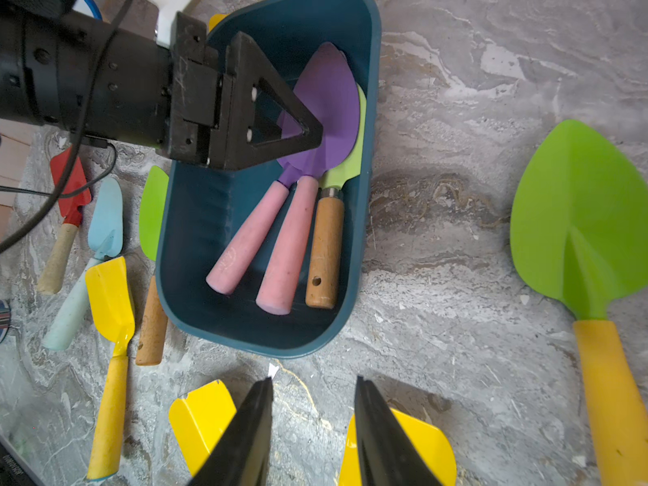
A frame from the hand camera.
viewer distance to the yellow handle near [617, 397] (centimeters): 14.7
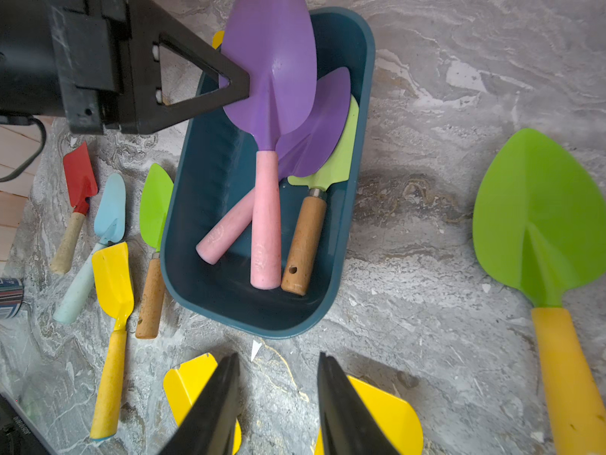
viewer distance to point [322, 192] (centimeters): 23.7
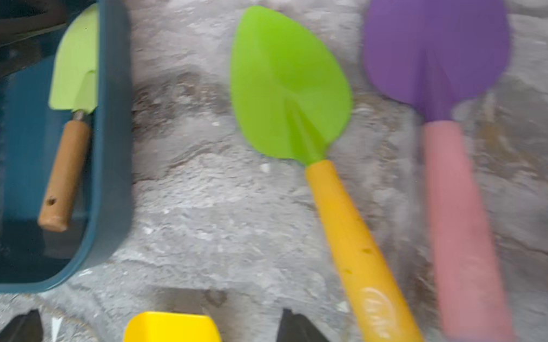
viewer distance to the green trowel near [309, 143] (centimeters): 24.7
